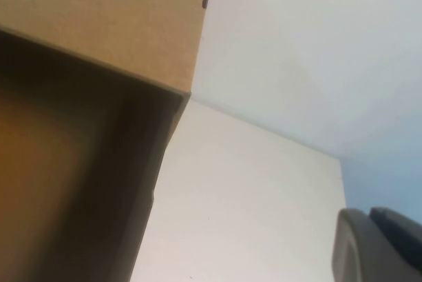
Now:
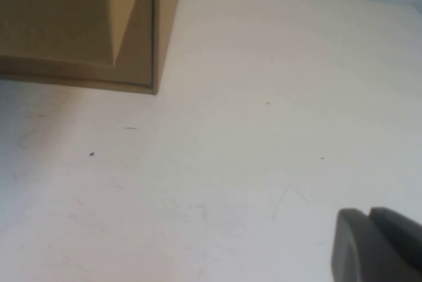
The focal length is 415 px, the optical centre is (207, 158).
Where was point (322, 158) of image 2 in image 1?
out of view
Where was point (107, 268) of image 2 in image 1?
out of view
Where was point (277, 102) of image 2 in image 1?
[203, 281]
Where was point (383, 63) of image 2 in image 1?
[292, 243]
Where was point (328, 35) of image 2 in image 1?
[262, 199]
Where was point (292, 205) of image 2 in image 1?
out of view
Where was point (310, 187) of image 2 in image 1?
out of view
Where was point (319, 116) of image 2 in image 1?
out of view
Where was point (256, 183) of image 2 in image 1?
out of view
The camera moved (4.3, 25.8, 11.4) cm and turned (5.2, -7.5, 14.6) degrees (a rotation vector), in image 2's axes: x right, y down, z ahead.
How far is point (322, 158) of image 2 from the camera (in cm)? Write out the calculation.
In image 1: out of view, so can't triangulate
Depth ≈ 35.9 cm
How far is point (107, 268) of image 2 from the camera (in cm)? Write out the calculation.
In image 1: out of view, so can't triangulate
Depth ≈ 25.8 cm
